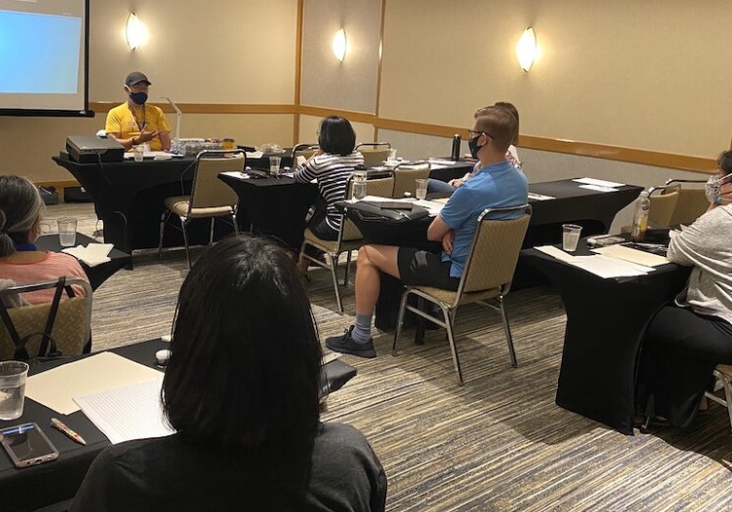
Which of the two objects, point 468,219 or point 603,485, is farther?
point 468,219

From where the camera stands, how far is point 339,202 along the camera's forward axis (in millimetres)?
4496

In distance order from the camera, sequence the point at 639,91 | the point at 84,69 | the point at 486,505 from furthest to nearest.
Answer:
the point at 84,69 > the point at 639,91 > the point at 486,505

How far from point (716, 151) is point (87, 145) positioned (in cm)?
464

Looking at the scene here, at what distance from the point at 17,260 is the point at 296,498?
138 cm

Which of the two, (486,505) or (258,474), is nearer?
(258,474)

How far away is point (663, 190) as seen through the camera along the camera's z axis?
192 inches

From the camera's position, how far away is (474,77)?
7.33m

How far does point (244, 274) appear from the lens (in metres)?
1.04

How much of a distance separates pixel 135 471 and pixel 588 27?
6.29 meters

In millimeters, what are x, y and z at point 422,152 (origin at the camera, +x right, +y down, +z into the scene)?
(592, -1097, 7916)

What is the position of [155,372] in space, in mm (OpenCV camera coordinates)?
(-514, 283, 1794)

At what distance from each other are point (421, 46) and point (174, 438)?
7206 millimetres

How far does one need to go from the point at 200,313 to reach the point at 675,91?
5.78 m

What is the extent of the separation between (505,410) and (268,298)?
257 centimetres

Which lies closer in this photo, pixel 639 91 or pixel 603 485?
pixel 603 485

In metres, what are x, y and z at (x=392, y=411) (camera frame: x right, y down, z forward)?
(0.11, 0.68, 3.32)

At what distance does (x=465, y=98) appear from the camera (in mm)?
7435

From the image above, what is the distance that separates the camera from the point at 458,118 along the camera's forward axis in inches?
296

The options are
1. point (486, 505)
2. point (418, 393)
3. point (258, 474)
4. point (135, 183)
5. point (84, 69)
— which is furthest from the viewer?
point (84, 69)

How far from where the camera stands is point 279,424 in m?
1.04

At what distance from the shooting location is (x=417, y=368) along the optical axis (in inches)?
150

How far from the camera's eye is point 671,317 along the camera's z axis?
3156 millimetres
